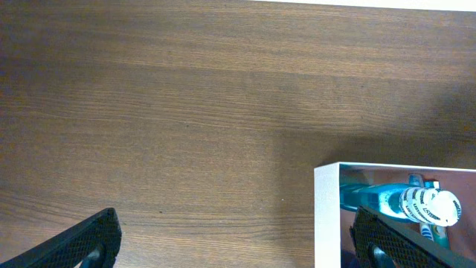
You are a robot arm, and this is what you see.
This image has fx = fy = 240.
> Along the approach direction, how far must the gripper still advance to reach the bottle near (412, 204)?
roughly 10.2 centimeters
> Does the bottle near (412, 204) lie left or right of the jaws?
right
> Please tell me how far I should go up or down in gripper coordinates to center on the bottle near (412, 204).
down 8.5 centimeters
